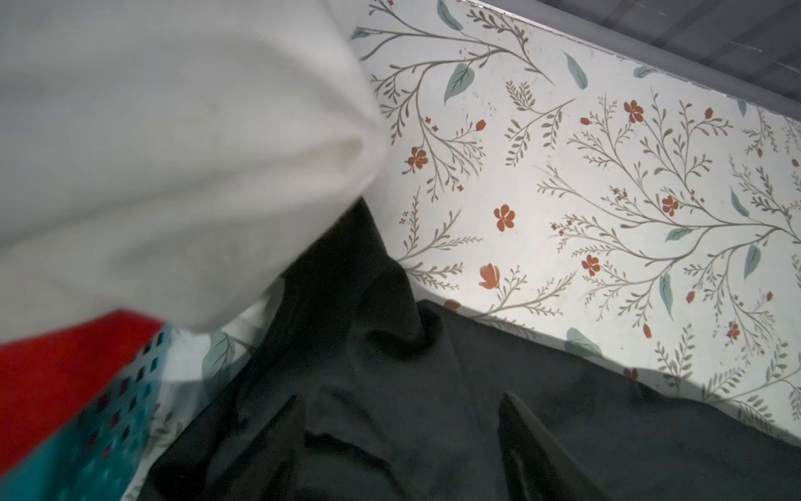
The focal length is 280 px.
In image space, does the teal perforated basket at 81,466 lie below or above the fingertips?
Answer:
In the photo, the teal perforated basket at 81,466 is below the fingertips.
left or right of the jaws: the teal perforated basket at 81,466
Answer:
Left for the teal perforated basket at 81,466.
